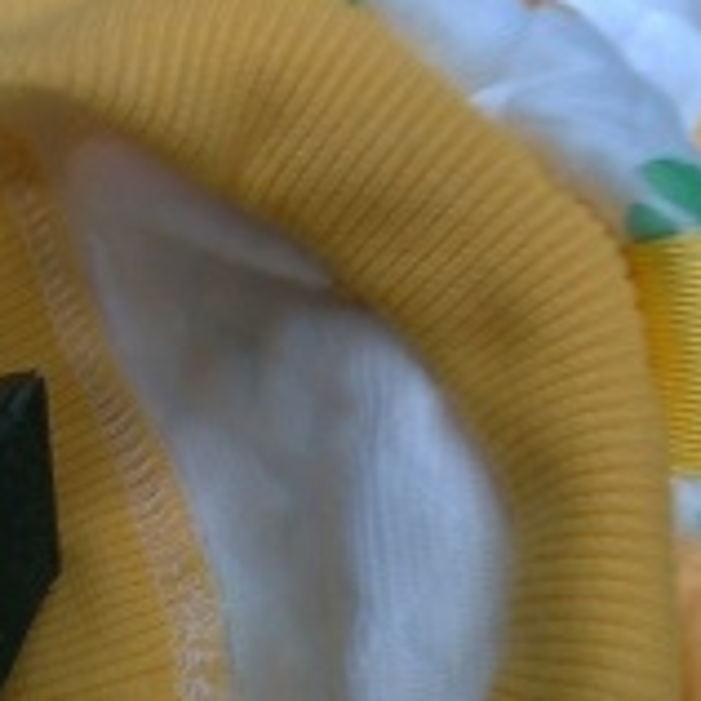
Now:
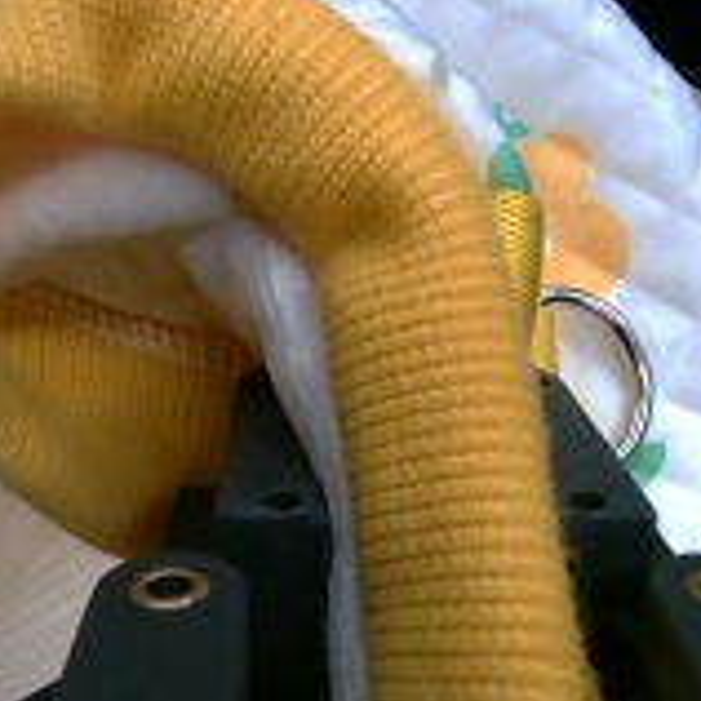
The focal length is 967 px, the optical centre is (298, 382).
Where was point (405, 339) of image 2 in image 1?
moved
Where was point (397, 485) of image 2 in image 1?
moved
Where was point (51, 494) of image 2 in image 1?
moved
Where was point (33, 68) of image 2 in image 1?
moved
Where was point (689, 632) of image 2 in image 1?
on the gripper
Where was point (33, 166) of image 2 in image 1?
moved
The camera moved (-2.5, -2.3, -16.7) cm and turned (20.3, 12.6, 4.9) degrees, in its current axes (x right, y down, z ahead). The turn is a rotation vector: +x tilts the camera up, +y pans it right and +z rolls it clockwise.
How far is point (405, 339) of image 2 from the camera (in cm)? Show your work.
Same point in image 1: it moved, so can't triangulate
Depth by eye ≈ 7.5 cm
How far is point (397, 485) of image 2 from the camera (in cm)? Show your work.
Same point in image 1: it moved, so can't triangulate
Depth by eye ≈ 7.3 cm
